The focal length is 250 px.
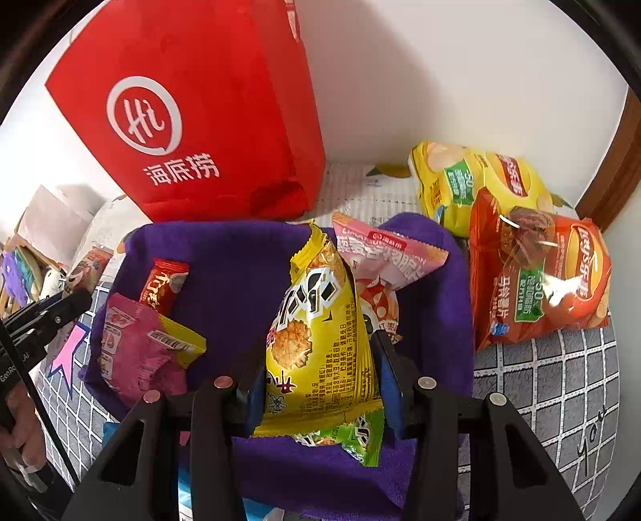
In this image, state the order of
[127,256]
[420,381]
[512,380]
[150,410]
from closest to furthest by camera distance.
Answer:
[150,410] < [420,381] < [512,380] < [127,256]

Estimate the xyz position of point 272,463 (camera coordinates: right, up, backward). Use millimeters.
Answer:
(-39, -142, -139)

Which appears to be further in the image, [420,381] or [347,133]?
[347,133]

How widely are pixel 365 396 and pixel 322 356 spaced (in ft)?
0.088

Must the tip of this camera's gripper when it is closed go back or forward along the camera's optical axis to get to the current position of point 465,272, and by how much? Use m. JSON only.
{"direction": "forward", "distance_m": 0.027}

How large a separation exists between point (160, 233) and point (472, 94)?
38.3 cm

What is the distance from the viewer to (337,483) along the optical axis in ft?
0.415

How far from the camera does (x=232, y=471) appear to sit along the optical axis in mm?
41

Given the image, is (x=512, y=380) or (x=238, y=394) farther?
(x=512, y=380)

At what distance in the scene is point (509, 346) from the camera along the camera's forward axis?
0.155 metres

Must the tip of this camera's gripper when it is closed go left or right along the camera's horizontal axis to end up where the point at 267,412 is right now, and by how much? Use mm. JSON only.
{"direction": "left", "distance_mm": 23}

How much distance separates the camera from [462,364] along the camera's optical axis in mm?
128

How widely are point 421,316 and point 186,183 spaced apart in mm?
234

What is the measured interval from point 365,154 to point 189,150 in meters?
0.206

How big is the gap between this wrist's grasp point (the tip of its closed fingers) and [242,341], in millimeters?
94

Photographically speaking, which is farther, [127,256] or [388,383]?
[127,256]

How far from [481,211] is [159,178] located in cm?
29.7

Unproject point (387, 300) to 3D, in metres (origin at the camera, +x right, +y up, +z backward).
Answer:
(0.039, -0.018, -0.153)

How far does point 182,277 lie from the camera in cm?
21.5

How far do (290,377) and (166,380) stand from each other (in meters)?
0.135

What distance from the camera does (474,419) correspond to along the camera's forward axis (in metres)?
0.057

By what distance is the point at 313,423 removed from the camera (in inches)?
3.29

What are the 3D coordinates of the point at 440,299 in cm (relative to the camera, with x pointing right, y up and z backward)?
(7.8, -1.9, -15.4)

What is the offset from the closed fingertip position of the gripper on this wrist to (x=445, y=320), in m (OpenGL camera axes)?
(0.078, 0.005, -0.017)

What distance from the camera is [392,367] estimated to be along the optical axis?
0.263 ft

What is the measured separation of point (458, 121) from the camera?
0.218 metres

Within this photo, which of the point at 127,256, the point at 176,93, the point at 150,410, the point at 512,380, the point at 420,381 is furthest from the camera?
the point at 127,256
